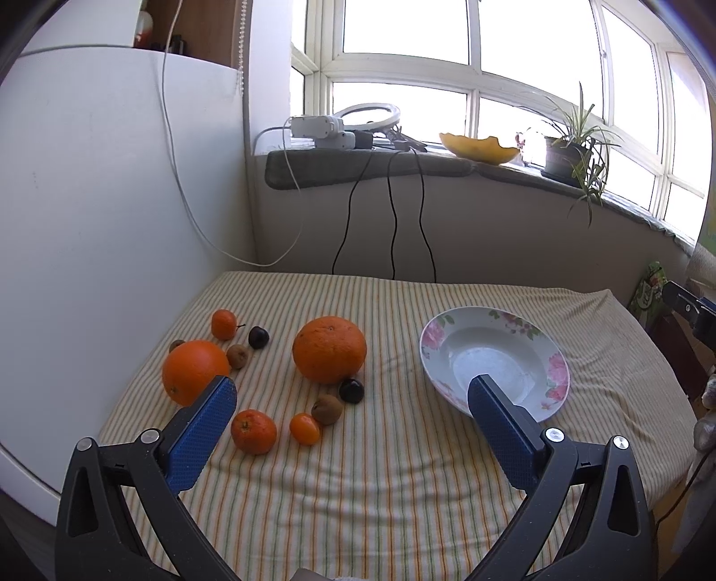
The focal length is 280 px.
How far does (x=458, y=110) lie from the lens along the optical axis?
101.8cm

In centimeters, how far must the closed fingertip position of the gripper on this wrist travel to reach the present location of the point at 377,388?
15.3

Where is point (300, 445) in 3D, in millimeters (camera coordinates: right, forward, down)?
(-45, 210, 129)

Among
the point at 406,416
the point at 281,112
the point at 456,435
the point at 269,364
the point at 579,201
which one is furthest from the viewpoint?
the point at 281,112

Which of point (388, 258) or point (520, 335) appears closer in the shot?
point (520, 335)

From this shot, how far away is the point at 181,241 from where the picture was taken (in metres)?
0.347

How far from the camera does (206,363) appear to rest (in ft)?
0.731

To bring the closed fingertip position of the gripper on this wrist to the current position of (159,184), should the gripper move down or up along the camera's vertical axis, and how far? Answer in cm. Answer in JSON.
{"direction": "up", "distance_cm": 18.4}

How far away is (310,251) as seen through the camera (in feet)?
1.928

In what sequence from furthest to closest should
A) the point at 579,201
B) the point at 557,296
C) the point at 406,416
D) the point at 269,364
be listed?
the point at 579,201 → the point at 557,296 → the point at 269,364 → the point at 406,416

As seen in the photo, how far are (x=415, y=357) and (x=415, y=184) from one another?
1.153ft

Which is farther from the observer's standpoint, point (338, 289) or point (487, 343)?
point (338, 289)

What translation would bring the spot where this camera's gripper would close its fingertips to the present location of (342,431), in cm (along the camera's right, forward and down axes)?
(-0.9, 9.3, 8.4)

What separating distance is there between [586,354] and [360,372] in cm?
33.2

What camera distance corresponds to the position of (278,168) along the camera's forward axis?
0.507 metres

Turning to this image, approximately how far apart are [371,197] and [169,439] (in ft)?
1.717

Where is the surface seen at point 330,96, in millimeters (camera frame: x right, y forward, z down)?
(-100, 1019, -925)

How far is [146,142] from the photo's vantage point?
229 millimetres

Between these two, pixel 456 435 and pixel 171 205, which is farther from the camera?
pixel 171 205

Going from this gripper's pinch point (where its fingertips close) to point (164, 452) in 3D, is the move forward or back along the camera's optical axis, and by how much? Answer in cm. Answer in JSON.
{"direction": "back", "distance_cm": 7.6}

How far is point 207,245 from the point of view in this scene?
420 mm

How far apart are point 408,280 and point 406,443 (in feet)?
1.438

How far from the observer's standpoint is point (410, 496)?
16.8cm

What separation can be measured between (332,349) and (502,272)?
51.2cm

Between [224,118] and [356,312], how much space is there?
1.404ft

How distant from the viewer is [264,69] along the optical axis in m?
0.459

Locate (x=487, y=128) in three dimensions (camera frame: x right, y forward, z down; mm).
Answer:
(648, 1027, -816)
